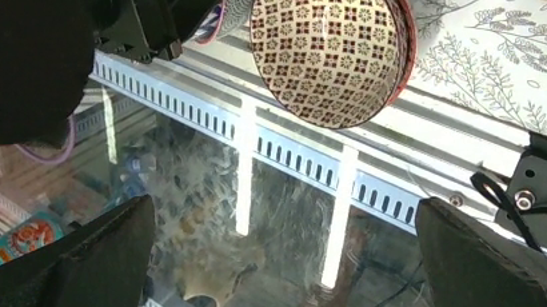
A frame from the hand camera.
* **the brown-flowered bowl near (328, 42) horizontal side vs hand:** Right
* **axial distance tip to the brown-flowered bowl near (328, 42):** 16.2 centimeters
